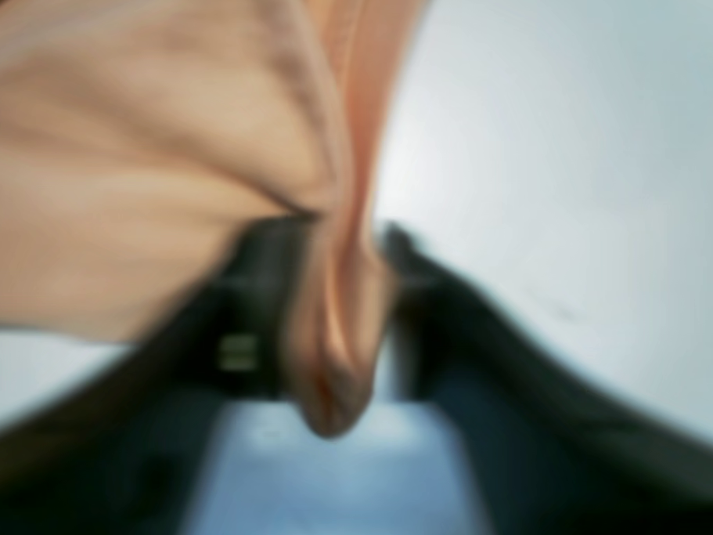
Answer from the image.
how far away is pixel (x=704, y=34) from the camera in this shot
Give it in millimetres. 139 mm
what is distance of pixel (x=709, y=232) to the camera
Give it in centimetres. 14.8 cm
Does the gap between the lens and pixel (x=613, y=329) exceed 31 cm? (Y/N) N
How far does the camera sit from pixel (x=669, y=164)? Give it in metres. 0.144 m
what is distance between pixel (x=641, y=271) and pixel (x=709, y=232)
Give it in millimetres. 26 mm
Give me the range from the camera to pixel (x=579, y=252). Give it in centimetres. 14.6 cm
